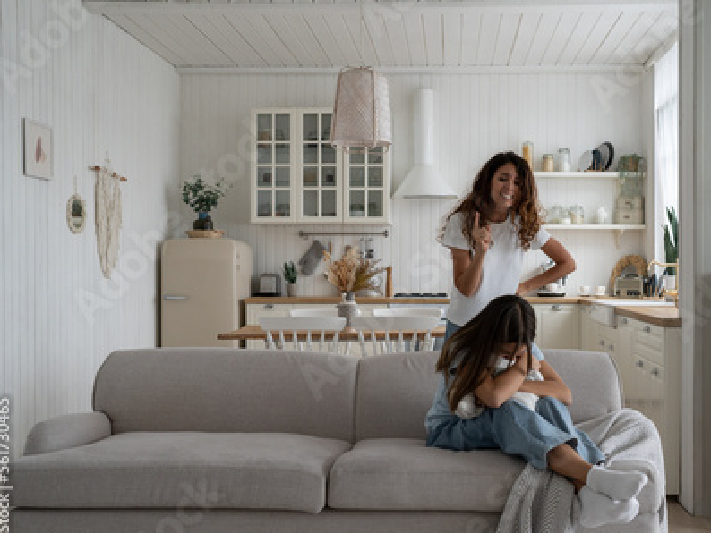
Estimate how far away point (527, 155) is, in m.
6.727
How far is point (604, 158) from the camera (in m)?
6.727
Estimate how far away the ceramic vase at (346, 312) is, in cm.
441.0
